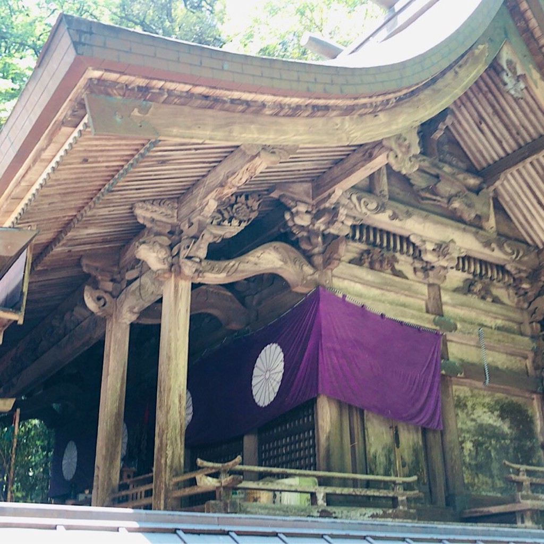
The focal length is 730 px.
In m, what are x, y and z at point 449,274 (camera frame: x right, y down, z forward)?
(2.15, 0.04, 8.88)

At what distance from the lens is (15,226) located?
593 centimetres

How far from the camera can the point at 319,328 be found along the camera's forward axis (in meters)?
7.19

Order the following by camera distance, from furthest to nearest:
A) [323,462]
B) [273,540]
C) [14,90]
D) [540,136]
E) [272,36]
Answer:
[272,36] > [14,90] > [540,136] > [323,462] > [273,540]

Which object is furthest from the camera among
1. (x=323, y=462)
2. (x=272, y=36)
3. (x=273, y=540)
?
(x=272, y=36)

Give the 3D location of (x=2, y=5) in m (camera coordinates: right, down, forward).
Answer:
(-5.57, -5.52, 15.18)

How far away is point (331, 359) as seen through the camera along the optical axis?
713cm

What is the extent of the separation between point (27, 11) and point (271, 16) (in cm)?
788

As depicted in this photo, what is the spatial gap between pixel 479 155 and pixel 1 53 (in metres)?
10.3

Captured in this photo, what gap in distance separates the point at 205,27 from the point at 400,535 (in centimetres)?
1445

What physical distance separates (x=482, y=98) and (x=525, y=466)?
4.36 metres

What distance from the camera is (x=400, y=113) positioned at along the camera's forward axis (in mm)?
6730

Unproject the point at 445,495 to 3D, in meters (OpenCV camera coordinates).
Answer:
(1.82, 2.34, 7.66)

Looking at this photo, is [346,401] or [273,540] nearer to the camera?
[273,540]

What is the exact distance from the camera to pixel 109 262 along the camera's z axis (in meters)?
7.69

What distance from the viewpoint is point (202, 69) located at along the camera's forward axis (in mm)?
4871

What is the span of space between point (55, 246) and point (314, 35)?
191 inches

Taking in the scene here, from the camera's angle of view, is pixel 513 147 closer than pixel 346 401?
No

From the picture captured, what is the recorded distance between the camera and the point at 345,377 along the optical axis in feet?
23.5

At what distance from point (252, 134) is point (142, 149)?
0.84 m

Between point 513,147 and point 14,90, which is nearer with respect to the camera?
point 513,147

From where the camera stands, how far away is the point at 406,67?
6.38 meters

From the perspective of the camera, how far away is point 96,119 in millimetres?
4609
